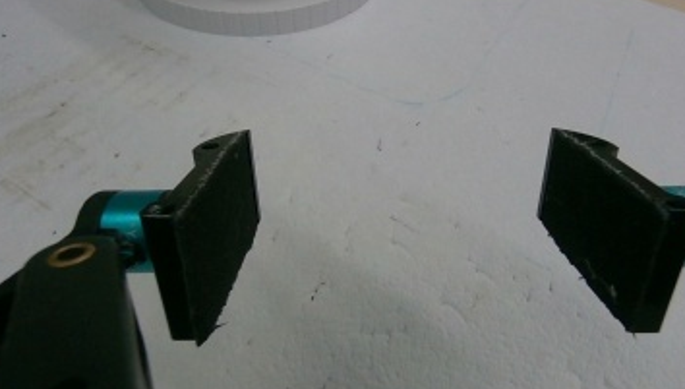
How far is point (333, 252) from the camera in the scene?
161 mm

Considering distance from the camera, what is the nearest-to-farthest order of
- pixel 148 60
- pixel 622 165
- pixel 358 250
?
pixel 622 165 < pixel 358 250 < pixel 148 60

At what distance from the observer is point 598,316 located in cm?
14.5

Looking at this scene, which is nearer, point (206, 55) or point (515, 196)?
point (515, 196)

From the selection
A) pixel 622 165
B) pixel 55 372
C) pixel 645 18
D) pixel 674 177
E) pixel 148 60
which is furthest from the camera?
pixel 645 18

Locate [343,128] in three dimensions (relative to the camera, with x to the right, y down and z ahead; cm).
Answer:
(0.1, -3.1, 20.0)

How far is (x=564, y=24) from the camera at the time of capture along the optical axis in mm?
258

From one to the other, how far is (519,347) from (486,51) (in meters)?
0.170

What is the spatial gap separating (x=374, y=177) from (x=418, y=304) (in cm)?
5.9

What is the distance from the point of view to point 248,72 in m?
0.225

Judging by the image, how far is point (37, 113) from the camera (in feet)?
0.675

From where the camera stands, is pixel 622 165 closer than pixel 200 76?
Yes

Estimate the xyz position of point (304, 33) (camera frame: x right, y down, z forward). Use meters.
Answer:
(-0.022, -0.095, 0.248)

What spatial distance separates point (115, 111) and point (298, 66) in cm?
9.3

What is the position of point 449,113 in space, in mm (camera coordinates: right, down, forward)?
(54, -41, 207)

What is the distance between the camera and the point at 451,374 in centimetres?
13.4

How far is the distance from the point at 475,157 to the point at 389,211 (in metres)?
0.051

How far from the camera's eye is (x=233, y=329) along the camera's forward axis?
0.471 ft

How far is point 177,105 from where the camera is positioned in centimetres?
20.9

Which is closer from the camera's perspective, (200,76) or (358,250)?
(358,250)

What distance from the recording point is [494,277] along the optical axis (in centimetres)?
15.4

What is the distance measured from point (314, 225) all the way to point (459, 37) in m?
0.156

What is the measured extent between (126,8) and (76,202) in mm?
149
